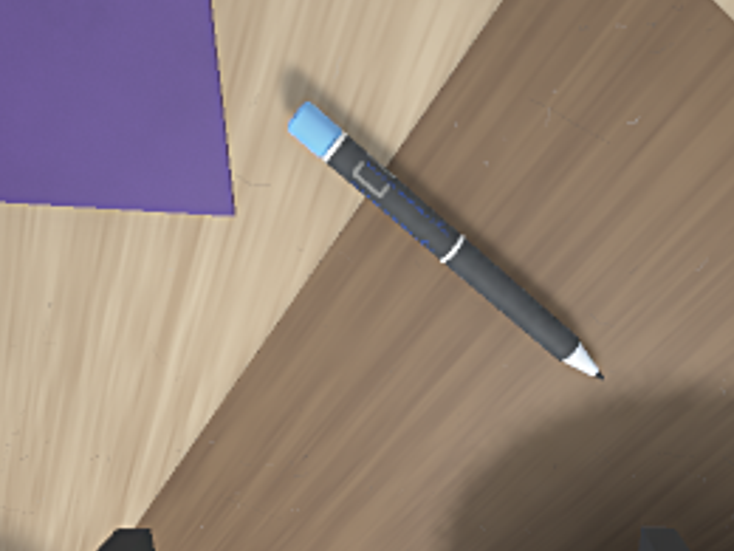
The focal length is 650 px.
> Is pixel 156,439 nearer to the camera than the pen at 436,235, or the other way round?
pen at 436,235
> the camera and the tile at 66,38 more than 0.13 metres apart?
Yes
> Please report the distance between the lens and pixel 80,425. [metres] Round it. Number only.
0.27
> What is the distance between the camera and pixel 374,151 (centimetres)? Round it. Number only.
21
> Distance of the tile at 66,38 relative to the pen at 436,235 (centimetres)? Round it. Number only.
12
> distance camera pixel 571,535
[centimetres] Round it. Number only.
25
